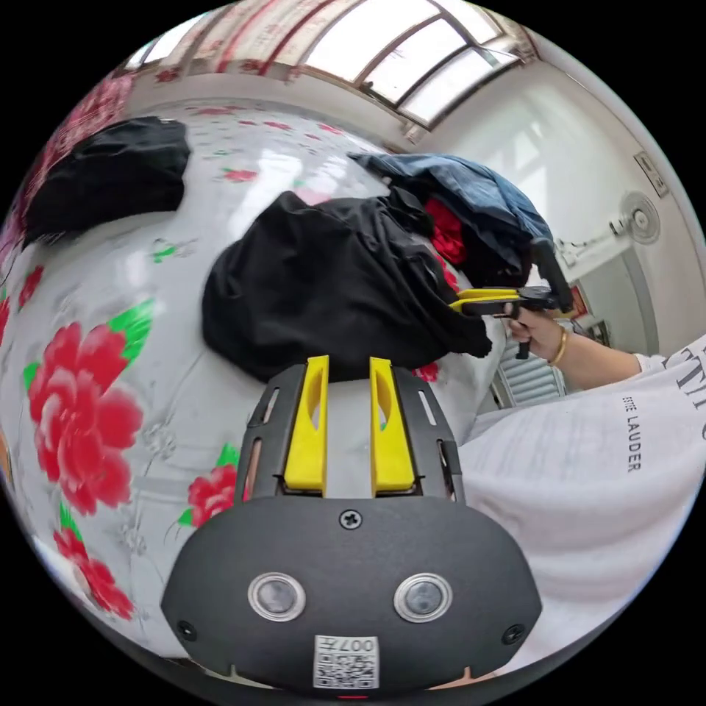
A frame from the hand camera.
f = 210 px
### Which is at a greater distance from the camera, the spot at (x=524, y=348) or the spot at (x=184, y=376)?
Probably the spot at (x=524, y=348).

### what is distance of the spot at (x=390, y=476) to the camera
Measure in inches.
Depth: 2.5 inches.

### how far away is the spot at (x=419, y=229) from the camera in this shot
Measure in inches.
The spot at (x=419, y=229) sits about 23.6 inches away.

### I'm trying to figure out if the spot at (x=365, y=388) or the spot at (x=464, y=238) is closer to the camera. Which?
The spot at (x=365, y=388), it seems.

